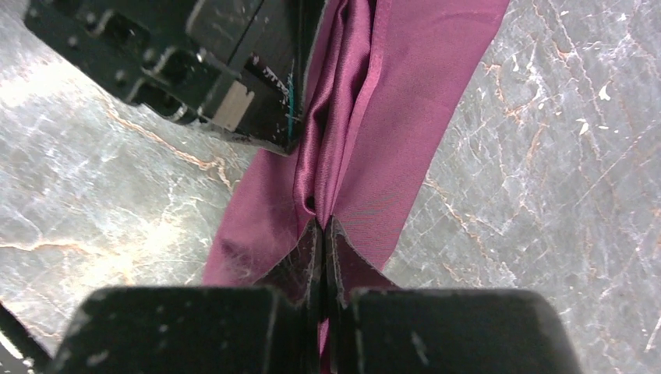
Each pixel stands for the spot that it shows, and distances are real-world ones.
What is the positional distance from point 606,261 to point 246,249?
275 mm

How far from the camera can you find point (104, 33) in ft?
0.216

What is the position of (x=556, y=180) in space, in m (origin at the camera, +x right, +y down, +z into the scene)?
(0.154, -0.005, 0.226)

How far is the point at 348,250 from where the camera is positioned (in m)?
0.105

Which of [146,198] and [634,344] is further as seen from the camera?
[634,344]

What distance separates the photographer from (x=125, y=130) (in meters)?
0.146

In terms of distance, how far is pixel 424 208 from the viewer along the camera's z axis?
20.1 cm

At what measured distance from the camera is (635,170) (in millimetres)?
246

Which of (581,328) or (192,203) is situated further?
(581,328)

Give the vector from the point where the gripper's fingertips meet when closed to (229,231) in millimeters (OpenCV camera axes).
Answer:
(-48, 4, 17)

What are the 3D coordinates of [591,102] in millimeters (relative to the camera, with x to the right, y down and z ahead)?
(172, -56, 219)

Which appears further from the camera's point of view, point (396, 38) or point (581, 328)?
point (581, 328)

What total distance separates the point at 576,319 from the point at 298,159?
0.269 metres

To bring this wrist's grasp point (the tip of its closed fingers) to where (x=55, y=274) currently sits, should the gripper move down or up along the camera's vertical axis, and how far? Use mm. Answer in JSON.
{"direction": "down", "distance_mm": 23}

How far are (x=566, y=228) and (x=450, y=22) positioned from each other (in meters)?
0.170

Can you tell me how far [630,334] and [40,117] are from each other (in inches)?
17.44

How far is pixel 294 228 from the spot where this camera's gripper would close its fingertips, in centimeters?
2.5

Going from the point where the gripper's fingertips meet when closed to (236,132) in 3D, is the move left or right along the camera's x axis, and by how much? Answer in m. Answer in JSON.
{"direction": "left", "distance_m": 0.026}

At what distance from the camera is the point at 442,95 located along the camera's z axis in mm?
181

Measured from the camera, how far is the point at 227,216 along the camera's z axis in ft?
0.547

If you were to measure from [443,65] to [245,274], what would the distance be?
0.150 meters

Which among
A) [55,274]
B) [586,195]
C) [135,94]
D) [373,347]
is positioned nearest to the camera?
[373,347]

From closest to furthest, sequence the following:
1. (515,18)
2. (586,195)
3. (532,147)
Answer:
1. (515,18)
2. (532,147)
3. (586,195)

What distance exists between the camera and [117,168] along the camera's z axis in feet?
0.488

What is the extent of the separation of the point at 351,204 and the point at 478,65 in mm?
106

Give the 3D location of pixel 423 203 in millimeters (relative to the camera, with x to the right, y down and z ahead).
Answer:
(56, 9, 200)

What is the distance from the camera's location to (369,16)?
15.8cm
